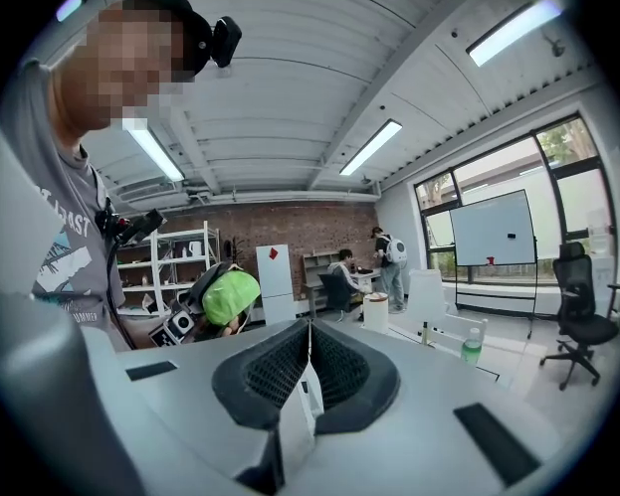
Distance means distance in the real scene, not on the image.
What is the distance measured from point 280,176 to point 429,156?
2904 mm

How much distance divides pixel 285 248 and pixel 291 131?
1.74 m

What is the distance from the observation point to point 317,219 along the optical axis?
3384mm

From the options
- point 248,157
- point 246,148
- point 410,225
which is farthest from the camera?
point 410,225

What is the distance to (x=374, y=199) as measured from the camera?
3.53m

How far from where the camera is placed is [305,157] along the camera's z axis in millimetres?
2268

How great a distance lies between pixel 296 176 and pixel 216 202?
163.8 centimetres

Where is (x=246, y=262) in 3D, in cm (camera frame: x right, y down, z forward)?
(-126.5, 29.8, 284.8)

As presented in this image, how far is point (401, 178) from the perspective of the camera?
282.3 cm

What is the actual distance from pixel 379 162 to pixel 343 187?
46.68 inches

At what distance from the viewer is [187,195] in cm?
216.2

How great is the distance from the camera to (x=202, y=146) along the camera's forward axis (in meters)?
1.55

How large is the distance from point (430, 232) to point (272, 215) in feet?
11.37

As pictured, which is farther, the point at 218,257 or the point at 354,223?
the point at 354,223

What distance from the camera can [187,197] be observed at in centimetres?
221.7

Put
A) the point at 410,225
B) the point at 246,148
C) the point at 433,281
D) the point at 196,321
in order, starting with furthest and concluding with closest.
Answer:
the point at 410,225
the point at 246,148
the point at 433,281
the point at 196,321

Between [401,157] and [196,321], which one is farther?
[401,157]

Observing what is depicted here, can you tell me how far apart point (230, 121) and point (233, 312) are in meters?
2.07

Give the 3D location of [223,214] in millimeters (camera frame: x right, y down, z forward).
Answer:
(-1767, -690, 2783)

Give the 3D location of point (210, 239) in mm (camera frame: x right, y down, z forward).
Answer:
(-1940, -173, 2619)

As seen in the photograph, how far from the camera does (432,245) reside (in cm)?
276.3

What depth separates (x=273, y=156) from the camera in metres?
2.14

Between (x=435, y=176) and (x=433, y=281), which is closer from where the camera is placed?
(x=433, y=281)
